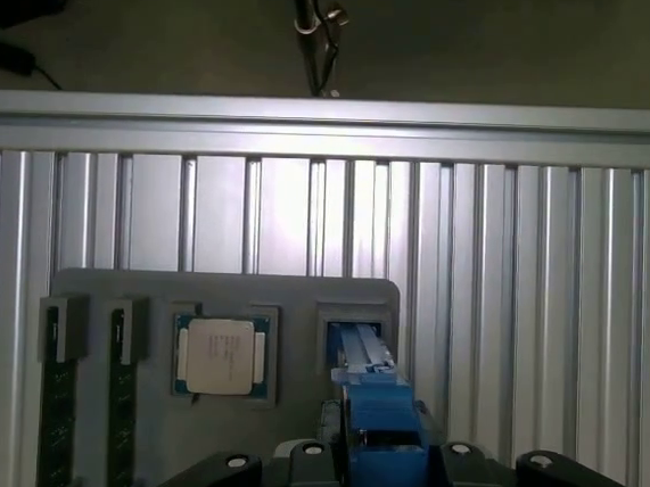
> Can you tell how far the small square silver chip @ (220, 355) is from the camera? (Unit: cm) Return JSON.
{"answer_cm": 25.2}
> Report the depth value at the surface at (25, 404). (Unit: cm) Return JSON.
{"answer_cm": 27.5}
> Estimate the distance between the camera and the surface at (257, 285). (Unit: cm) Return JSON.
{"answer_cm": 26.7}
